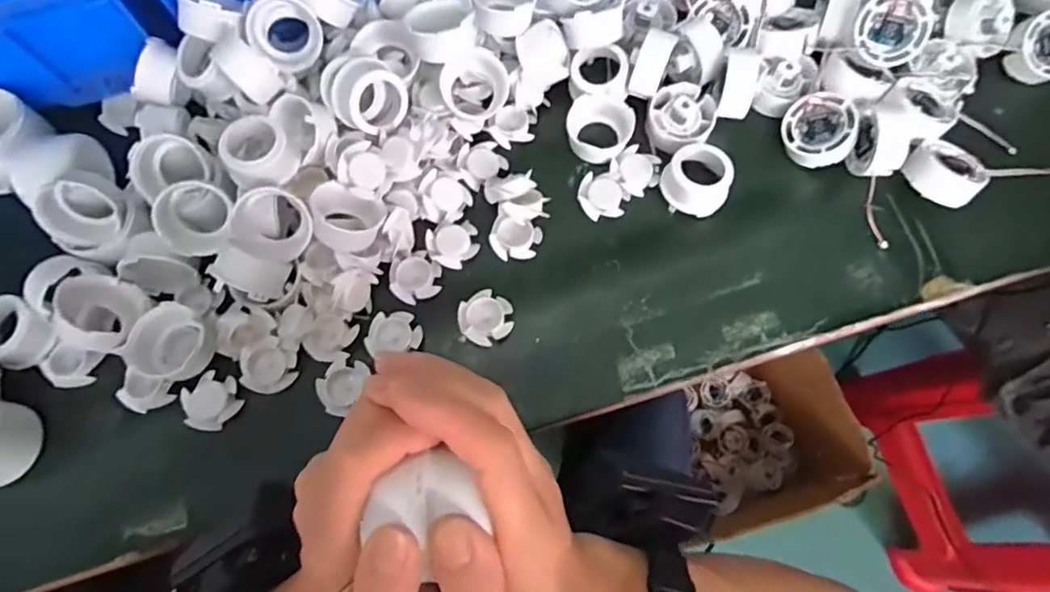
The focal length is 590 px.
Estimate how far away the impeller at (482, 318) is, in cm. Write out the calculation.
Edge pixels: (486, 289), (486, 347)
Actual size ≈ 4.4 cm
Size in pixels = 347 − 289 = 58 px
Distance = focal length × actual size / size in pixels = 590 × 4.4 / 58 = 44.8 cm
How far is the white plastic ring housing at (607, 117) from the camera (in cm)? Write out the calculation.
Edge pixels: (600, 93), (600, 164)
Actual size ≈ 5.8 cm
Size in pixels = 164 − 93 = 71 px
Distance = focal length × actual size / size in pixels = 590 × 5.8 / 71 = 48.2 cm
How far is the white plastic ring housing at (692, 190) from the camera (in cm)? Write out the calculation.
Edge pixels: (659, 179), (733, 179)
Actual size ≈ 6.0 cm
Size in pixels = 733 − 659 = 74 px
Distance = focal length × actual size / size in pixels = 590 × 6.0 / 74 = 47.8 cm
